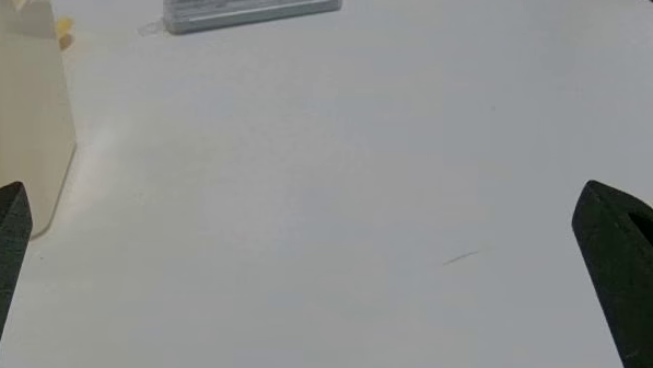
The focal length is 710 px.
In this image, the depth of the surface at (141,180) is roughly 13.8 inches.
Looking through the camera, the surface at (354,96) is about 16.7 inches away.
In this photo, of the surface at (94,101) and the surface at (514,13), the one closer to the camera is the surface at (94,101).
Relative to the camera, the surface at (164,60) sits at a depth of 18.1 inches.
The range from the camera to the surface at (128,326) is 10.5 inches.
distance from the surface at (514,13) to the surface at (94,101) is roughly 11.6 inches
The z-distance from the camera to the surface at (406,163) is 14.4 inches.
